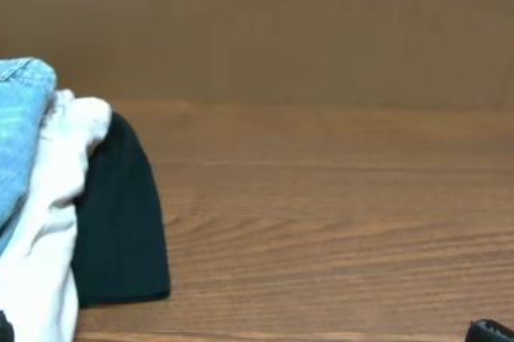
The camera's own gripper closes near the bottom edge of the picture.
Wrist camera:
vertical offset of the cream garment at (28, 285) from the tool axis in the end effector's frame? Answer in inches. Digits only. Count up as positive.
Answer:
-4.2
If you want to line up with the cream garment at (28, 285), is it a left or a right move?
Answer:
left
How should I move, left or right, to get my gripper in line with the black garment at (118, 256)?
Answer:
left
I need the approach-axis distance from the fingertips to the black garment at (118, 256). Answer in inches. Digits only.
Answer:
8.1
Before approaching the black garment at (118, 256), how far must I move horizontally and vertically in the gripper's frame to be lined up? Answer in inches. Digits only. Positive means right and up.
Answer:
(-3.5, -5.2)
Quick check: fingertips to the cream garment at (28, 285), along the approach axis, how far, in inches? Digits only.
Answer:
5.7
